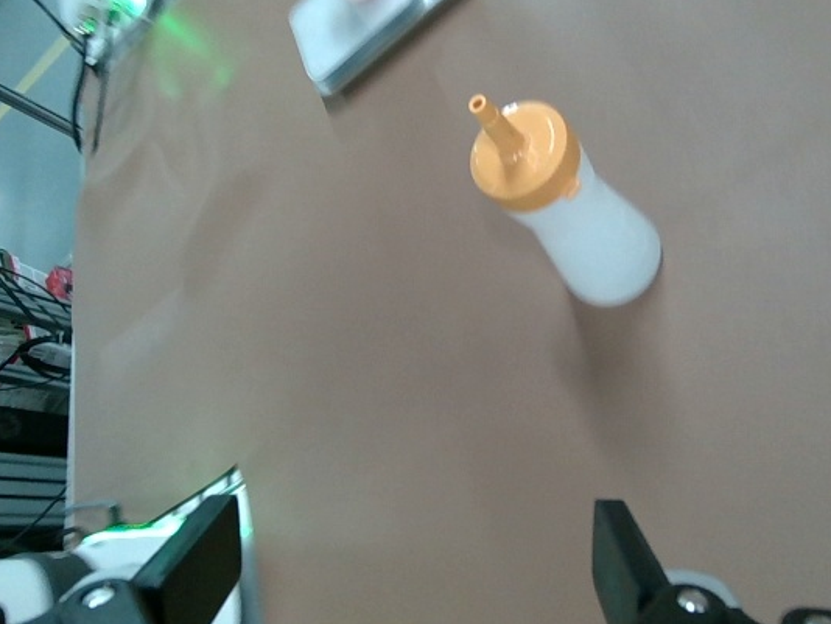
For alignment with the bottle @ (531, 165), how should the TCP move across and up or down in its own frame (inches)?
right by 1.8 inches, up by 4.1 inches
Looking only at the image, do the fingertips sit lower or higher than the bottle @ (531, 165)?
lower
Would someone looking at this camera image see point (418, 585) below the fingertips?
yes
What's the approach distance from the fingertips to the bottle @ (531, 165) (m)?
0.133 metres
